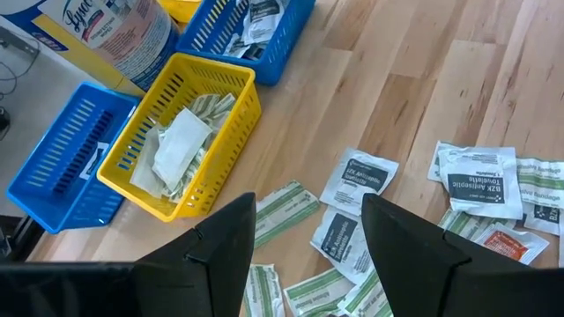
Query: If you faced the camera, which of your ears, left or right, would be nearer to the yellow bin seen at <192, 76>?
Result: Right.
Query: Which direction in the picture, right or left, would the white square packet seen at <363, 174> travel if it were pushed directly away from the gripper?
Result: Right.
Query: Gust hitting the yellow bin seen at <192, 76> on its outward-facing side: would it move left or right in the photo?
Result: Right.
